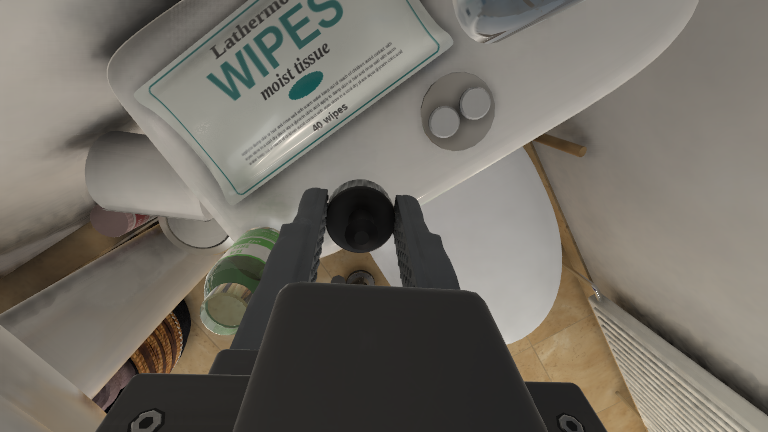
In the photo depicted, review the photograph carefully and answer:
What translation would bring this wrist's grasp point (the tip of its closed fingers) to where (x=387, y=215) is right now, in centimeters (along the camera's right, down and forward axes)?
(1.3, 0.4, -1.1)

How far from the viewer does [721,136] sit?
0.424 metres

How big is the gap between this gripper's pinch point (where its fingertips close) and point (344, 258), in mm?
929

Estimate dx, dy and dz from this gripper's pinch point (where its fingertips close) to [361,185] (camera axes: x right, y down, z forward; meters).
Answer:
(0.001, -0.009, -0.013)

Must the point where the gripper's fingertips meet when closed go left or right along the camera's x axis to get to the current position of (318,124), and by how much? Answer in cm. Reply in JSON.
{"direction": "left", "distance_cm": 2.9}

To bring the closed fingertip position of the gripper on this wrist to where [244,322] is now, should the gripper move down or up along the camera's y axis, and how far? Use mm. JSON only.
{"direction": "down", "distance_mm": 30}

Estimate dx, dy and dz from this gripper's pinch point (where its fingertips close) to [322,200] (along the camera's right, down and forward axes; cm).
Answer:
(-1.6, -0.2, -1.8)

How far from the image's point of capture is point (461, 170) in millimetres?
245

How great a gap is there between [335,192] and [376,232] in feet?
0.113

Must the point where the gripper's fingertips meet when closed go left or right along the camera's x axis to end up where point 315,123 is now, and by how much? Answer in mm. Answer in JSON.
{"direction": "left", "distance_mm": 30}

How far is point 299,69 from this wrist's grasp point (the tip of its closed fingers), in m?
0.087

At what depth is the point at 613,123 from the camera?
0.593 m

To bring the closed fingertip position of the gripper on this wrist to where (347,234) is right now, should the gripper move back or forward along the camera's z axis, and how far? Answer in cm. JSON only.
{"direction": "back", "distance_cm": 3.0}

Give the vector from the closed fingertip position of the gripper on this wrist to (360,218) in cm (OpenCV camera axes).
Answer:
(0.2, 0.6, -2.9)

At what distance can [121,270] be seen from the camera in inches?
25.59

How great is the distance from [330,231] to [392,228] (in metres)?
0.029

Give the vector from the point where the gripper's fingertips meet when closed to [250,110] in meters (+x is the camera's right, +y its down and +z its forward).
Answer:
(-0.065, -0.056, 0.025)

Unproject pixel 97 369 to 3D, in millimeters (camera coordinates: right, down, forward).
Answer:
(-445, 239, 527)

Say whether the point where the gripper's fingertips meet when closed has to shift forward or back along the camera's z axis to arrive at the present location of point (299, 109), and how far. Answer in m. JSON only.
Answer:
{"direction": "forward", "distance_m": 0.029}

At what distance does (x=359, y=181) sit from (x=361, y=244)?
3.9cm
